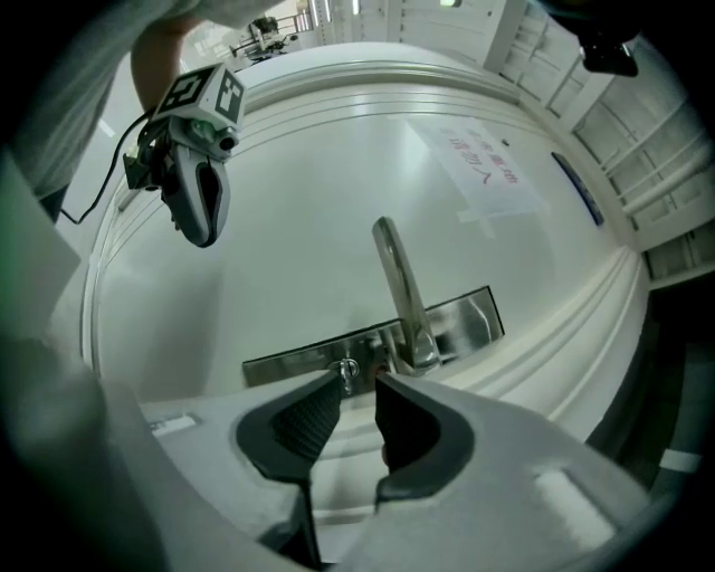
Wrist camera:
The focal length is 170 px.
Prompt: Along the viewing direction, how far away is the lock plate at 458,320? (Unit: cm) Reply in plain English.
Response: The lock plate at 458,320 is at a depth of 17.4 centimeters.

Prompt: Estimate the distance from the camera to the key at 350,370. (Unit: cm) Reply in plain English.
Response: The range from the camera to the key at 350,370 is 16.5 centimeters.

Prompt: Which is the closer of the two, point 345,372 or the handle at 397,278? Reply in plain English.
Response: Depth-wise, of point 345,372 and the handle at 397,278, the nearer is the handle at 397,278.

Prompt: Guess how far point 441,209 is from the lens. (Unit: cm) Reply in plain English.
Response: Judging by eye, point 441,209 is 21.6 centimeters from the camera.

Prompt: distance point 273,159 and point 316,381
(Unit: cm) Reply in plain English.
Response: The Euclidean distance from point 273,159 to point 316,381 measures 36.9 centimeters.

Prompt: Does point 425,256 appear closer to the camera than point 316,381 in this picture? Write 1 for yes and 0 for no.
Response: 0

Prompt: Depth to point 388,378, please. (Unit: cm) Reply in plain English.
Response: The estimated depth of point 388,378 from the camera is 9.3 centimeters.

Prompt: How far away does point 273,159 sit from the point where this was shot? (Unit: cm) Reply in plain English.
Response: Point 273,159 sits 25.6 centimeters from the camera.

